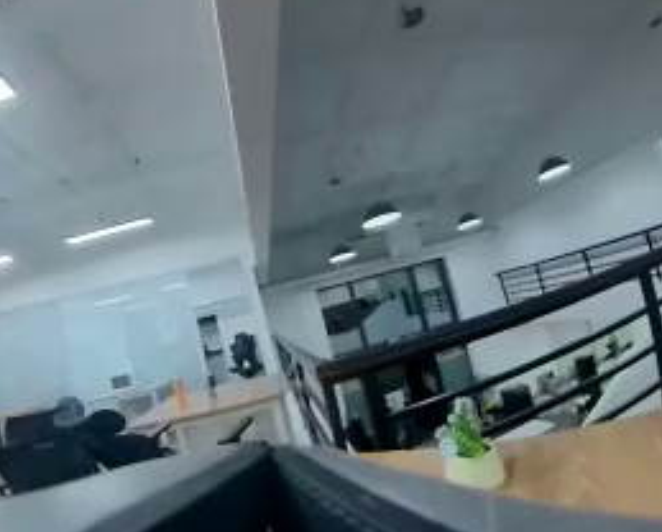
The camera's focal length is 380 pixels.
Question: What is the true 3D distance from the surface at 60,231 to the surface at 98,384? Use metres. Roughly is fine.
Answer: ~2.33 metres.

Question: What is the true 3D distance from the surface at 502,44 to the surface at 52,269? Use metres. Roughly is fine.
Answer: ~6.46 metres.

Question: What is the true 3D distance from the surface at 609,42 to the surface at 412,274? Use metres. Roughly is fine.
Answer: ~4.50 metres.

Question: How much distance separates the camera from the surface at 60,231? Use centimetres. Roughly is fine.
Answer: ~480 centimetres.

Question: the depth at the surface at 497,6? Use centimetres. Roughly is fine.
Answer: ~318 centimetres.

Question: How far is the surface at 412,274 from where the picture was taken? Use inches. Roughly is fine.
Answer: ~259 inches.

